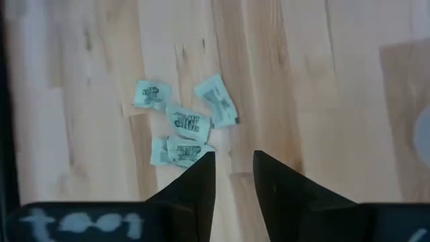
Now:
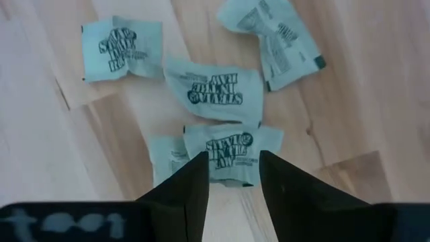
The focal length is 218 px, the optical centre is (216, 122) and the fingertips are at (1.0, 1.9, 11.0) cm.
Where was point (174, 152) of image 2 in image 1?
[162, 147]
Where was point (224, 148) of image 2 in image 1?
[185, 151]
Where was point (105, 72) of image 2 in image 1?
[142, 103]
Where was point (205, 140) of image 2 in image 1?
[177, 145]
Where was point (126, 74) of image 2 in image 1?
[150, 107]
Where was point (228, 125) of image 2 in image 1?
[190, 140]
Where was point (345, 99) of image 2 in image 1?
[248, 141]
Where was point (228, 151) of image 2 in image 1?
[187, 152]
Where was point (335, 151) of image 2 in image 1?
[241, 166]
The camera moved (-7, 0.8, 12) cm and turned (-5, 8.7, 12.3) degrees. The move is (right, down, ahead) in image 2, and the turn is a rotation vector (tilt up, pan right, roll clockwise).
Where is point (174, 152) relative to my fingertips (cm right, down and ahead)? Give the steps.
Same point in image 1: (162, 147)
Lens distortion: small
With the camera's turn undone = (162, 147) rotated by (5, -8.7, -12.3) degrees = (131, 144)
Disparity in x = 131 - 174 = -43 px
Pixels from centre = 131 - 216 = -85 px
Depth = (focal length · move right - pixels from centre · move ahead) / disparity = (218 · (-7) - (-85) · 12) / (-43) = (-1526 - (-1020)) / (-43) = -506 / (-43) = 11.8 cm
Right of the camera = (x - centre x) · depth / focal length = (174 - 216) · 11.8 / 218 = -2.3 cm
Down from the camera = (y - centre y) · depth / focal length = (152 - 122) · 11.8 / 218 = 1.6 cm
Offset = (right, down, depth) - fingertips = (-2.3, 1.6, 11.8) - (1.0, 1.9, 11.0) = (-3.3, -0.3, 0.8) cm
Would closing now pinch that exact spot? maybe
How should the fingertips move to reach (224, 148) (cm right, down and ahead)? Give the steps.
Same point in image 1: (185, 151)
Lens distortion: small
With the camera's turn undone = (185, 151) rotated by (5, -8.7, -12.3) degrees = (156, 142)
Disparity in x = 156 - 224 = -68 px
Pixels from centre = 156 - 216 = -60 px
Depth = (focal length · move right - pixels from centre · move ahead) / disparity = (218 · (-7) - (-60) · 12) / (-68) = (-1526 - (-720)) / (-68) = -806 / (-68) = 11.9 cm
Right of the camera = (x - centre x) · depth / focal length = (224 - 216) · 11.9 / 218 = 0.4 cm
Down from the camera = (y - centre y) · depth / focal length = (148 - 122) · 11.9 / 218 = 1.4 cm
Offset = (right, down, depth) - fingertips = (0.4, 1.4, 11.9) - (1.0, 1.9, 11.0) = (-0.6, -0.5, 0.9) cm
Would closing now pinch that exact spot? maybe
